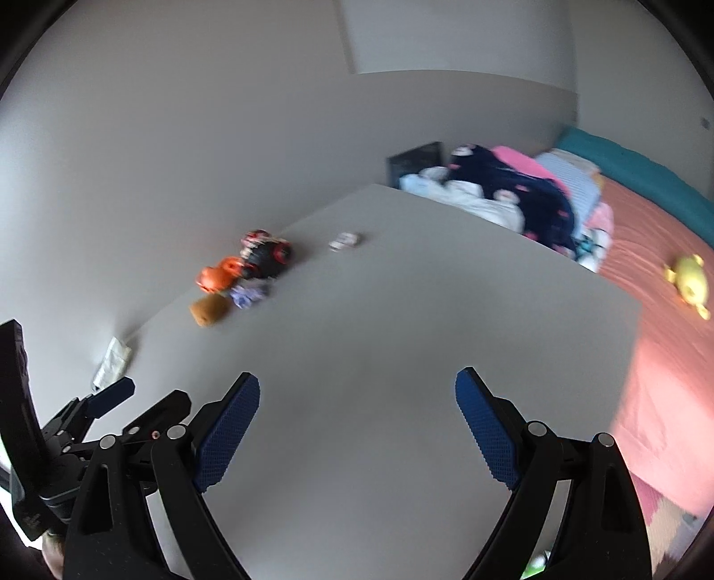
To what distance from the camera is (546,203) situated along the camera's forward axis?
0.396 m

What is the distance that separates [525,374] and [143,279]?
1.521 ft

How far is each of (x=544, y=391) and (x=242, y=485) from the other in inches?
9.82

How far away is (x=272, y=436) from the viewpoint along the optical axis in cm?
19.4

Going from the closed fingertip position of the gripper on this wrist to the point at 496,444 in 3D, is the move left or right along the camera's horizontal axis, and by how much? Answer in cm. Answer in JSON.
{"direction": "right", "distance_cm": 4.4}

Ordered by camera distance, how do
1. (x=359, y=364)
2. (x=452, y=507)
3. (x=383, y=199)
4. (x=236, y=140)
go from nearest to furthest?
(x=452, y=507), (x=359, y=364), (x=236, y=140), (x=383, y=199)

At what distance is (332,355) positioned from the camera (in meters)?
0.239

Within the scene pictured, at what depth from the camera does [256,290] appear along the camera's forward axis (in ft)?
0.999

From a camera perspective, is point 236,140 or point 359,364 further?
point 236,140

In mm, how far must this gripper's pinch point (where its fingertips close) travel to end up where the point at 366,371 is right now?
95

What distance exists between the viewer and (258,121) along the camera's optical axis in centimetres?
30.0

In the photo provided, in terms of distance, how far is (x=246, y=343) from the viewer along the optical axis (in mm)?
267

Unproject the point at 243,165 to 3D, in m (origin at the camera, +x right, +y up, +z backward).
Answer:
(-0.156, 0.188, -0.325)

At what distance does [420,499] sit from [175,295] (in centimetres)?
39.9

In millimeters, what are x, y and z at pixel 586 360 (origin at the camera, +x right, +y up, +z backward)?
(203, -52, -175)

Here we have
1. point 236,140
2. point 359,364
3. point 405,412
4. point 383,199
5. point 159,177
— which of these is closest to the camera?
point 405,412

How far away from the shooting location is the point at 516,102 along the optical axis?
654 mm

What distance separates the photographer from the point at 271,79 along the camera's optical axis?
27.2 centimetres

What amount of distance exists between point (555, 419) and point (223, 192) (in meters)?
0.447

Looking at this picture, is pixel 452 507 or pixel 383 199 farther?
pixel 383 199

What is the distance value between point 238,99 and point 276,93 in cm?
5.7

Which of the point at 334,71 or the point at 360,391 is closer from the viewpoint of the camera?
the point at 360,391

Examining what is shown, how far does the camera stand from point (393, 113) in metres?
0.423

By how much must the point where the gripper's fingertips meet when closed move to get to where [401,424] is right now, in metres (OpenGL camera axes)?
(0.032, -0.053, -0.055)

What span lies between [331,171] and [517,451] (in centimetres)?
45.0

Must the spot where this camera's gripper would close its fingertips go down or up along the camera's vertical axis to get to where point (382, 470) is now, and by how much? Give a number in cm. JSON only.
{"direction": "down", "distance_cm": 8.0}

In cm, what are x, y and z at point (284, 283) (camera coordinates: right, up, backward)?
(-8.7, 2.2, -32.2)
